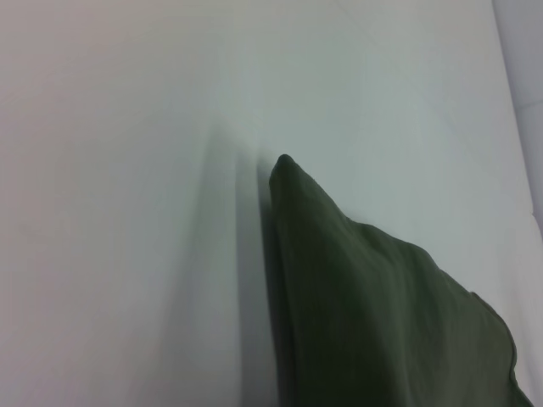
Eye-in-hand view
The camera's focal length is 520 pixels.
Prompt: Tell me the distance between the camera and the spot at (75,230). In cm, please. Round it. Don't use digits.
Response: sixteen centimetres

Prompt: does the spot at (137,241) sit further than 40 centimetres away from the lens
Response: no

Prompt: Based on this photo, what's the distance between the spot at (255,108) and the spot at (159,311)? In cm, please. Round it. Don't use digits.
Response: twelve centimetres

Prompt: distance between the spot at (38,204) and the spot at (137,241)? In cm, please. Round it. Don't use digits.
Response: four centimetres

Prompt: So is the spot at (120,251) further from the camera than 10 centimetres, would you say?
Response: yes

